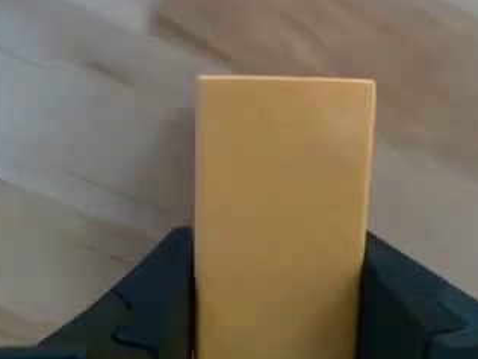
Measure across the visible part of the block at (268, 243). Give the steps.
Actual size ≈ 2.8 cm
Endpoints: (195, 243), (363, 245)
Size in the image = √((363 - 195)² + (245 - 243)²) = 168 px
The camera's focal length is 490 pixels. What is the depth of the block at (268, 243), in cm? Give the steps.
Depth = focal length × actual size / size in the image = 490 × 2.8 / 168 = 8.2 cm
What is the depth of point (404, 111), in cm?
12.0
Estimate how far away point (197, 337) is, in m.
0.09
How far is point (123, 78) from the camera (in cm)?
11.4
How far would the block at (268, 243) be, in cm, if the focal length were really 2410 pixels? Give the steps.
Depth = focal length × actual size / size in the image = 2410 × 2.8 / 168 = 40.2 cm
